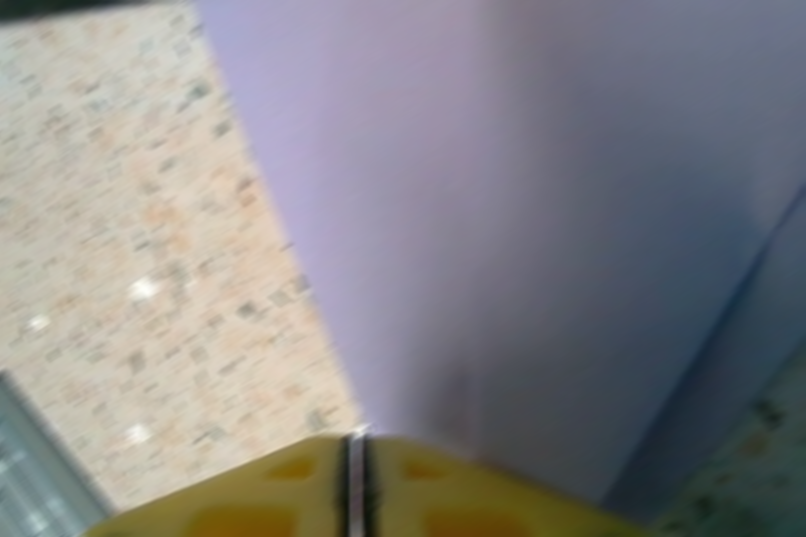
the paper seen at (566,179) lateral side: Right.
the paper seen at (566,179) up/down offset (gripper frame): Up: 4.7 cm.
